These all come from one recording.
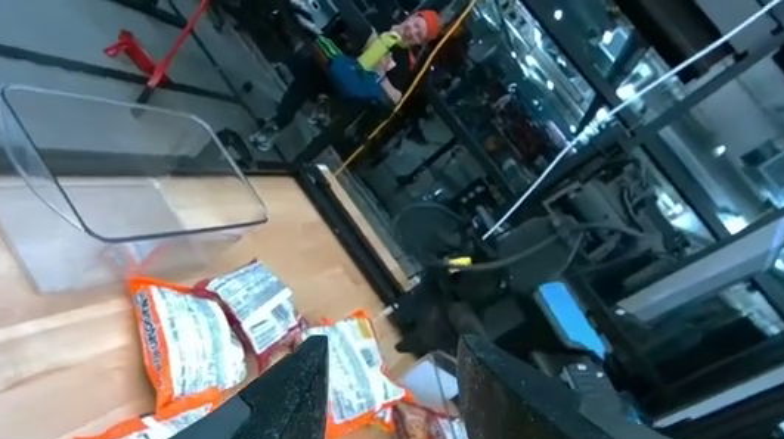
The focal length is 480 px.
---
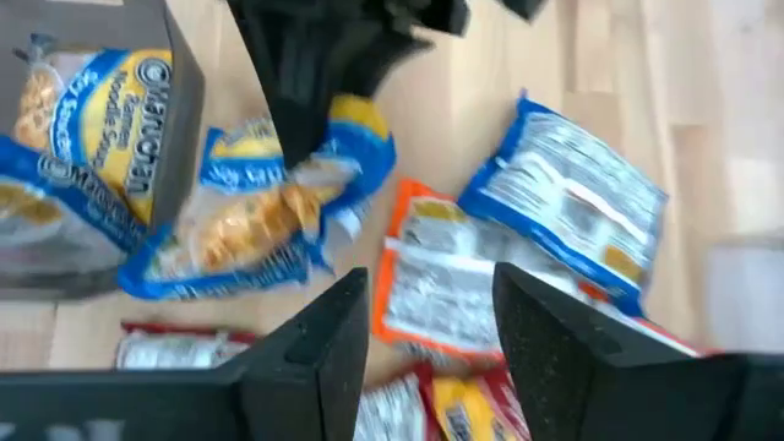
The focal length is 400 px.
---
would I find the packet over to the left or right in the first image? left
